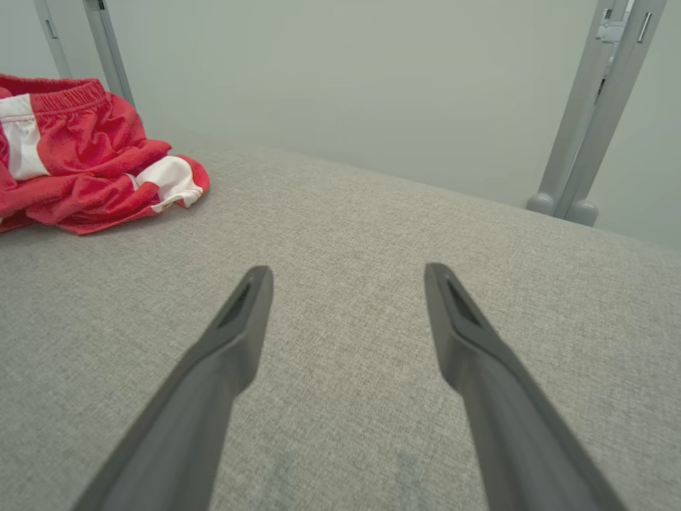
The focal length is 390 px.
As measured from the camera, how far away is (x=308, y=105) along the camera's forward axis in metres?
0.706

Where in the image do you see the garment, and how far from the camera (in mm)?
(15, 153), 264 mm

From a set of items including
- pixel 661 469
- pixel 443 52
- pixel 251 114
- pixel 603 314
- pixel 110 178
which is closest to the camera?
pixel 661 469

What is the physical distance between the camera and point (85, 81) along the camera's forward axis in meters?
0.310

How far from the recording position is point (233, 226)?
0.290m

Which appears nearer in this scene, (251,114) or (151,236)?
(151,236)

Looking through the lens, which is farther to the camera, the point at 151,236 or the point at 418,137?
the point at 418,137

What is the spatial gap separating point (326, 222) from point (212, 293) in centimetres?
10.3

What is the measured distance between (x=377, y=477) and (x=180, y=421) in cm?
11.0

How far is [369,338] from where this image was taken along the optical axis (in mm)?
204

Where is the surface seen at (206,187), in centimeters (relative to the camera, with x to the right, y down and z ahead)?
(-11.2, -5.7, 32.1)

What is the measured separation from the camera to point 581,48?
506 mm

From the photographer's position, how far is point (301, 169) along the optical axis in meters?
0.376

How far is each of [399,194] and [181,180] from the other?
183 mm

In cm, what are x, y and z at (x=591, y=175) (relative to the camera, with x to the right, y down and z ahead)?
(38.4, -12.3, 59.1)

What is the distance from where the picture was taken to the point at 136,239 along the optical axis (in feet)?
0.907

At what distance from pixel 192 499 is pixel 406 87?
25.61 inches

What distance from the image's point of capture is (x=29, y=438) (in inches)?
6.42
